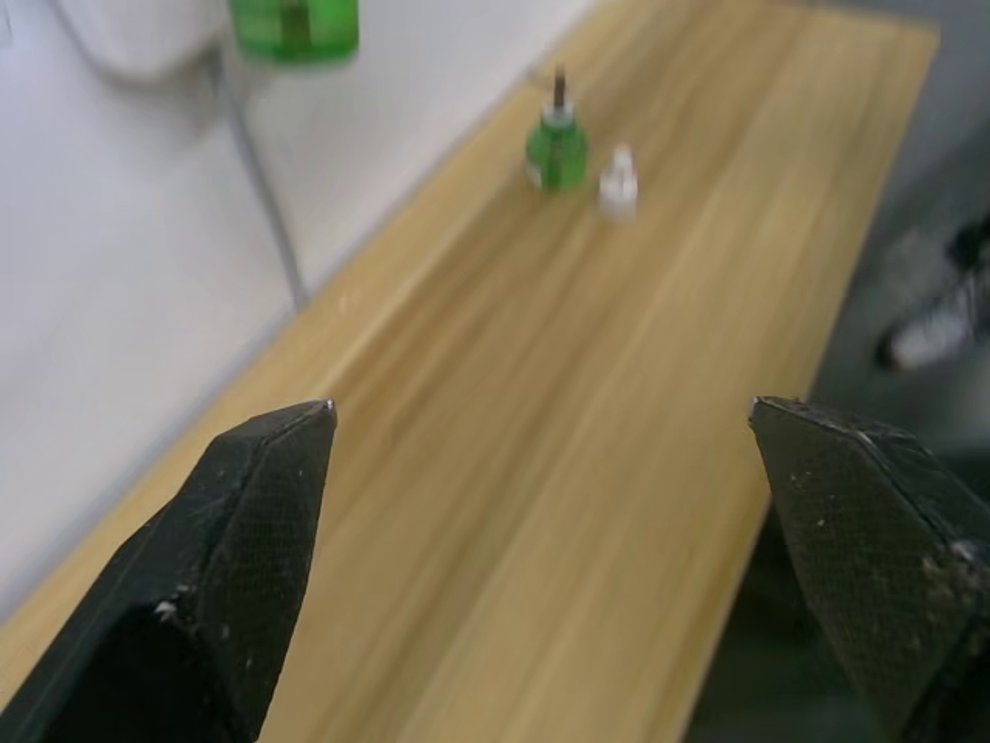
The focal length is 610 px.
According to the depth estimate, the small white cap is 18 in from the camera.
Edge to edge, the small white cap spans 1 in.
